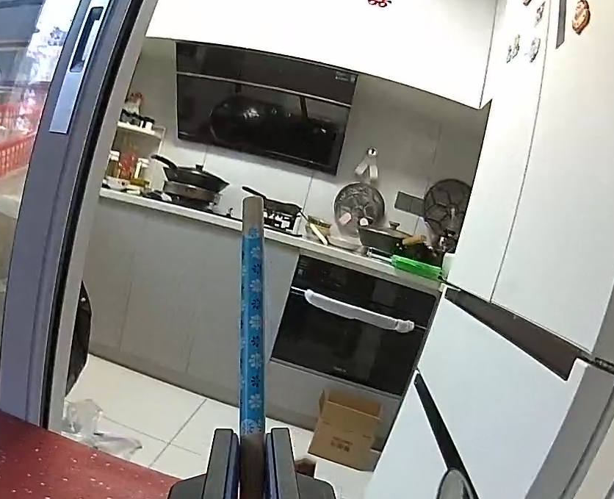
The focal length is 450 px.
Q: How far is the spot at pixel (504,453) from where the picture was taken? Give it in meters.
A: 0.60 meters
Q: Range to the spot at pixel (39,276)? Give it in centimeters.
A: 43 centimeters
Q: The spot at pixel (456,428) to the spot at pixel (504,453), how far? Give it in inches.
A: 10 inches
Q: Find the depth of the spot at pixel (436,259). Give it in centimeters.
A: 196 centimeters
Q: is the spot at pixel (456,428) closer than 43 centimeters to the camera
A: no
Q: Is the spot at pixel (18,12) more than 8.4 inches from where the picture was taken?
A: yes
